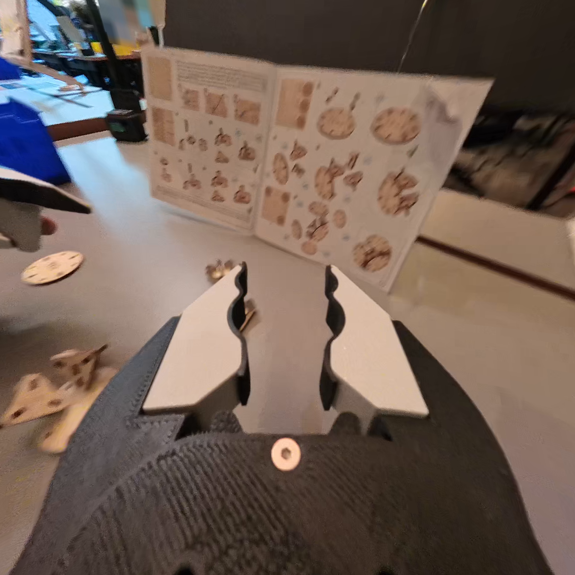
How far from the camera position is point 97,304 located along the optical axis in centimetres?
23.6

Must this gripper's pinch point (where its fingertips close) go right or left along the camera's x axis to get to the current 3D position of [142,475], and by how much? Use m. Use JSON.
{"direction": "left", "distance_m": 0.028}

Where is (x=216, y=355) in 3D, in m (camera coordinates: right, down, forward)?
(-0.022, 0.022, 0.076)

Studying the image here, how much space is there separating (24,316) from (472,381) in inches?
15.42

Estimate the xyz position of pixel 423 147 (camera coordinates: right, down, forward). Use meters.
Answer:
(0.109, -0.112, 0.193)

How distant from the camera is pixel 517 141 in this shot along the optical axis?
2386mm

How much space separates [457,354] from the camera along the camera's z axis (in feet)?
0.650

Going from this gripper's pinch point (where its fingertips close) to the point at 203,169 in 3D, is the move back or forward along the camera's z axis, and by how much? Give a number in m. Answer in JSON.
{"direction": "forward", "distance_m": 0.153}

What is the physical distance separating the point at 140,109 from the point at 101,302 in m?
0.581

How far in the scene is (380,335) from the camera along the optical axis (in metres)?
0.084

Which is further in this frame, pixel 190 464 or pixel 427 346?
pixel 427 346

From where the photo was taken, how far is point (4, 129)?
1.120ft

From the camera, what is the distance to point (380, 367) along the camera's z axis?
73 mm

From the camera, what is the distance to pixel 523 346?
0.203 m

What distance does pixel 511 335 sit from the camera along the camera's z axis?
8.28 inches

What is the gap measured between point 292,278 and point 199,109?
221 mm

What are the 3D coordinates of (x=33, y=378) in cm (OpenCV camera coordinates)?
(-16.2, 5.8, 15.4)

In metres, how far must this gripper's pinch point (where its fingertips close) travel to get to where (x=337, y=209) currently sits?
0.125

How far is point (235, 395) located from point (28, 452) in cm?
18.3

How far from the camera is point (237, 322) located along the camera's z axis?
105 mm

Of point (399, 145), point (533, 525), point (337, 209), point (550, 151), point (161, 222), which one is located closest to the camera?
point (533, 525)

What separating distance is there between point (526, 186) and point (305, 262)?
2534mm

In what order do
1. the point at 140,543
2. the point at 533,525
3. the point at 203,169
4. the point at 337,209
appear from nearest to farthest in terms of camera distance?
the point at 140,543 → the point at 533,525 → the point at 337,209 → the point at 203,169

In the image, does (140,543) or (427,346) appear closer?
(140,543)

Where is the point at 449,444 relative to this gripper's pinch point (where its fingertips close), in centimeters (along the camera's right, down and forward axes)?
(3.7, 5.0, -9.7)

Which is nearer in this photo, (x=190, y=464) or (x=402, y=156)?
(x=190, y=464)

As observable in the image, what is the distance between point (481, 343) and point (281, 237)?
0.220 meters
